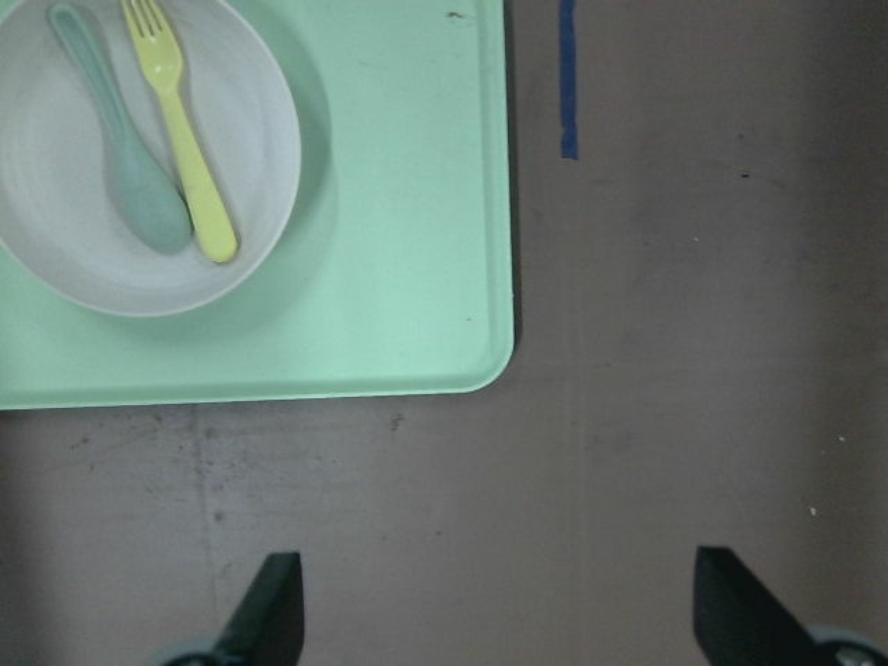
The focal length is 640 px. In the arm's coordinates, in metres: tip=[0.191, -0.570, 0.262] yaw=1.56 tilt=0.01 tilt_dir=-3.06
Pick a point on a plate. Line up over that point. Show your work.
Plate: at (63, 228)
Spot straight below the gripper: (469, 390)
Gap right in the image ~ -0.249 m
Gap up in the image ~ 0.109 m
Image right, in the arm's axes = (cos(yaw), sin(yaw)) = (cos(1.56), sin(1.56)) = (0.011, 1.000)
Image up, in the arm's axes = (-sin(yaw), cos(yaw)) = (-1.000, 0.011)
Move = gap right * image right + gap up * image up = -0.249 * (0.011, 1.000) + 0.109 * (-1.000, 0.011) = (-0.112, -0.248) m
Goal = tip + move = (0.191, -0.570) + (-0.112, -0.248) = (0.079, -0.818) m
Distance to move = sqrt((-0.112)**2 + (-0.248)**2) = 0.272 m
Lined up already (within 0.02 m)? 0.272 >= 0.02, so no
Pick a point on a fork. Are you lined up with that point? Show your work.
Fork: at (156, 42)
Spot straight below the gripper: (469, 390)
Gap right in the image ~ -0.179 m
Gap up in the image ~ 0.215 m
Image right, in the arm's axes = (cos(yaw), sin(yaw)) = (cos(1.56), sin(1.56)) = (0.011, 1.000)
Image up, in the arm's axes = (-sin(yaw), cos(yaw)) = (-1.000, 0.011)
Move = gap right * image right + gap up * image up = -0.179 * (0.011, 1.000) + 0.215 * (-1.000, 0.011) = (-0.217, -0.177) m
Goal = tip + move = (0.191, -0.570) + (-0.217, -0.177) = (-0.026, -0.747) m
Distance to move = sqrt((-0.217)**2 + (-0.177)**2) = 0.280 m
Lined up (within 0.02 m)? 0.280 >= 0.02, so no
